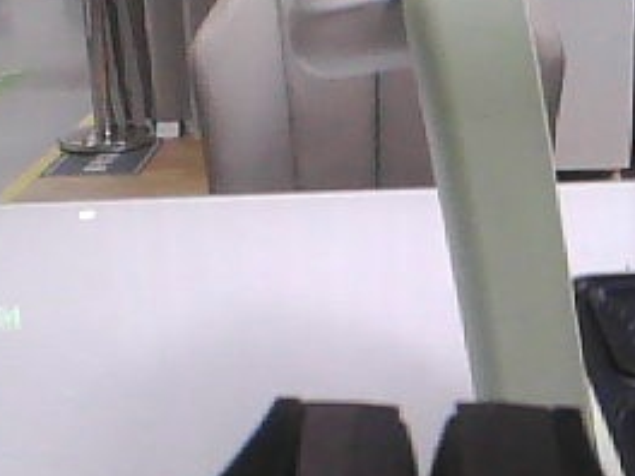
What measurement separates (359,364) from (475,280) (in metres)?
0.33

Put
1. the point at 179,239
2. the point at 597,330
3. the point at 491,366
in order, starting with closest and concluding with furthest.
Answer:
1. the point at 491,366
2. the point at 597,330
3. the point at 179,239

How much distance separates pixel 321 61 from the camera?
37.7 centimetres

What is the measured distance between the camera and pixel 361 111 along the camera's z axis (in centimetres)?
167.9

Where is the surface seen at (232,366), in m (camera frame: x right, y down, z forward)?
(-0.047, 0.071, 0.663)

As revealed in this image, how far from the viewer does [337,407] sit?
114mm

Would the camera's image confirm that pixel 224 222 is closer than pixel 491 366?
No

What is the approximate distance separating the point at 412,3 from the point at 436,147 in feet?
0.13

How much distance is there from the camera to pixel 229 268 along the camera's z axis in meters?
0.81

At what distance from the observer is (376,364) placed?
65.3cm

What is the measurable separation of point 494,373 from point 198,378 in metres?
0.34

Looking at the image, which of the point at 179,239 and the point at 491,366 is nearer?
the point at 491,366

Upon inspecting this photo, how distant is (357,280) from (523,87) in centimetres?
47.0

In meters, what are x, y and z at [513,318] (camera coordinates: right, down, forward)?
(0.055, 0.023, 0.327)

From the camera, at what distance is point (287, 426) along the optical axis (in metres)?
0.11

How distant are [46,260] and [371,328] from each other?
26.7 centimetres

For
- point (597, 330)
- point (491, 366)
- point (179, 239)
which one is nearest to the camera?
point (491, 366)

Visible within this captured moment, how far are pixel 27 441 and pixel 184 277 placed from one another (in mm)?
221

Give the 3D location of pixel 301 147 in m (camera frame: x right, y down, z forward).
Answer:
(-0.022, -0.129, 1.689)

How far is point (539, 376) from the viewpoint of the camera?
332 mm

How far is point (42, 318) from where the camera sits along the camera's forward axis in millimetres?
748

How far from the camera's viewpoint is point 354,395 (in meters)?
0.62
